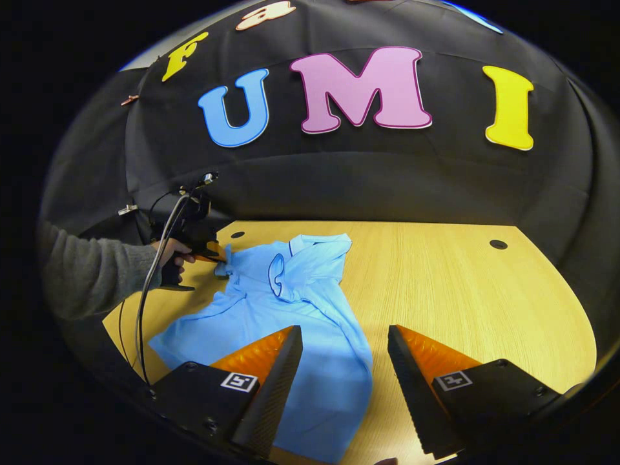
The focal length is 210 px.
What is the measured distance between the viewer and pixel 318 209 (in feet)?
2.266

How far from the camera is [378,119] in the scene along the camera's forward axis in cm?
42.9

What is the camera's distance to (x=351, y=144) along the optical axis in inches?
19.80

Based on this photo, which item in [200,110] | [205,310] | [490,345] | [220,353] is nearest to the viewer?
[490,345]

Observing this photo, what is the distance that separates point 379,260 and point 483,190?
0.405m

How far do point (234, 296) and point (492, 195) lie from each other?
2.466 ft

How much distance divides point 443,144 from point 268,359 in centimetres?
58.9

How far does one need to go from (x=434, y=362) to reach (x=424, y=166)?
545mm

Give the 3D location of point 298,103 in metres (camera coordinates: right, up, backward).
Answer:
(-0.049, 0.392, -0.458)

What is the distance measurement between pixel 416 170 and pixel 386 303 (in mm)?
408

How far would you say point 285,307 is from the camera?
0.361m

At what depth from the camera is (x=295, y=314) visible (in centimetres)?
33.8

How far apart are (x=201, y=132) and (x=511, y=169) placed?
995 mm

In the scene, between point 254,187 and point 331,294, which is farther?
point 254,187

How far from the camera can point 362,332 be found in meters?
0.260

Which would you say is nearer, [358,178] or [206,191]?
[358,178]

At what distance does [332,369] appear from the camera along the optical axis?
0.725 feet

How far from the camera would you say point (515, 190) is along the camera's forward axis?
0.373m

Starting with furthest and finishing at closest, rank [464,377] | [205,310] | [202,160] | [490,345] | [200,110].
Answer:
[202,160]
[200,110]
[205,310]
[490,345]
[464,377]

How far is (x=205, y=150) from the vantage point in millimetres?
625

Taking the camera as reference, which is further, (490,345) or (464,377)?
(490,345)

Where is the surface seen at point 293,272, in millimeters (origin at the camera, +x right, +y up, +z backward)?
(-37, -97, -441)

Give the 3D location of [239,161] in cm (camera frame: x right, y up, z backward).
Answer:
(-24.7, 27.1, -64.4)
